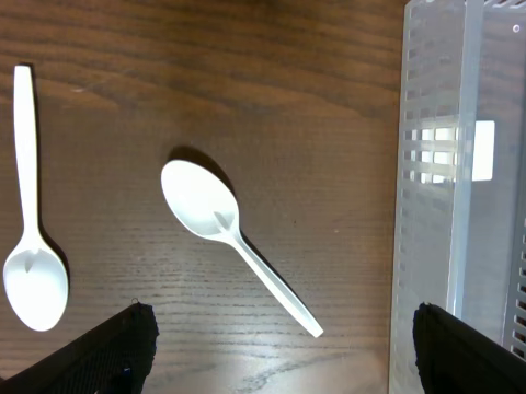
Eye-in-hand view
* **range to the white spoon at (236, 241) from gripper tips:** 155 millimeters
